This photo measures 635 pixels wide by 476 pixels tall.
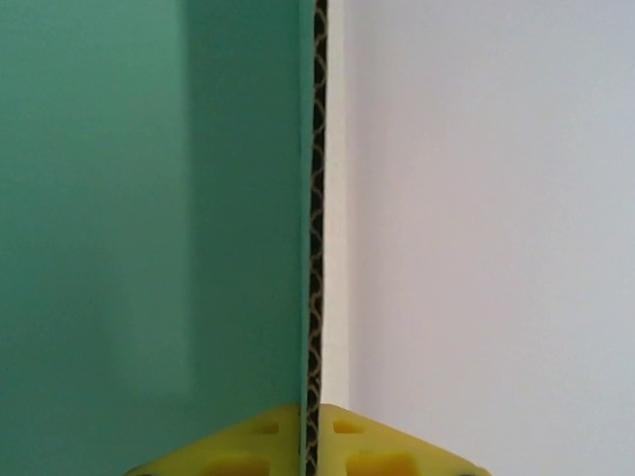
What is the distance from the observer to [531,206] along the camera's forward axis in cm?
47.7

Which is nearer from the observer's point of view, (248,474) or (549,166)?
(248,474)

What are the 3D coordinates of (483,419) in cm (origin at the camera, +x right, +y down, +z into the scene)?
(18.7, 20.5, 50.9)

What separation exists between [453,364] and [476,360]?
2.6 centimetres

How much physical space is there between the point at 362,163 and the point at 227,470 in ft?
1.606

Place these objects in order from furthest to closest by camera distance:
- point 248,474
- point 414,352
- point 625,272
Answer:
1. point 414,352
2. point 625,272
3. point 248,474

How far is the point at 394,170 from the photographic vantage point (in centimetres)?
52.8

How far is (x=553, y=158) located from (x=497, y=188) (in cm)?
5.9

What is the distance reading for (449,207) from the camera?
1.668ft

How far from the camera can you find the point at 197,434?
0.278 ft

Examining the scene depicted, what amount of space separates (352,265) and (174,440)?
0.464 m

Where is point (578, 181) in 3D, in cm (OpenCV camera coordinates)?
(26.0, -5.6, 45.9)

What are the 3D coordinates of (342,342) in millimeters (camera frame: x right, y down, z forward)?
(28, 120, 517)

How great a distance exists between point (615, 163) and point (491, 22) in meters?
0.189

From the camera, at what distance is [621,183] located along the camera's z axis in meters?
0.446

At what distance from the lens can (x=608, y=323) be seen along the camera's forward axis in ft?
1.496

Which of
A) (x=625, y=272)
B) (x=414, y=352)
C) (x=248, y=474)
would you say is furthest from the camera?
(x=414, y=352)

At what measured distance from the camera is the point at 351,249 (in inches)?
21.25

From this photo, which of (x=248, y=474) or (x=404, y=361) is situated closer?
(x=248, y=474)

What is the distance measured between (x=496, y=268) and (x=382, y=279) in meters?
0.126

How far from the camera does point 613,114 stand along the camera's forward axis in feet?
1.461

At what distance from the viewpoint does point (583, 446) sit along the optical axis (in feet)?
1.545
